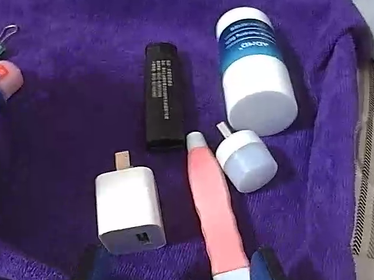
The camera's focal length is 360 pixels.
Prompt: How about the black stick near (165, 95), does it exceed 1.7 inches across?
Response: No

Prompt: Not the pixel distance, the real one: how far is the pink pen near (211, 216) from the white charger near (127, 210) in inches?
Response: Around 1.5 inches.

